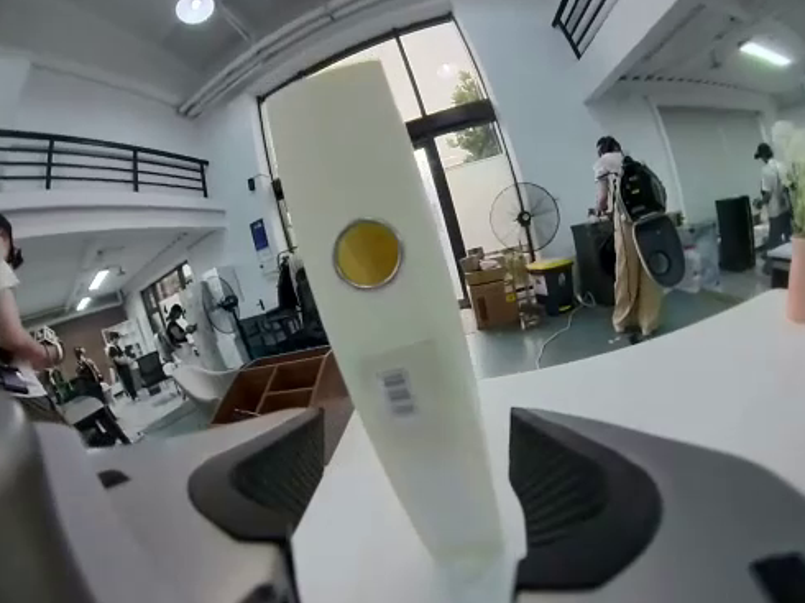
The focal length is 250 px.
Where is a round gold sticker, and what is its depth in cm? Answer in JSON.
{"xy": [370, 255], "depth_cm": 9.9}
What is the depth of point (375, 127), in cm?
9.2
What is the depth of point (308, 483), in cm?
6.9
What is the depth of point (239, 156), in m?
3.279
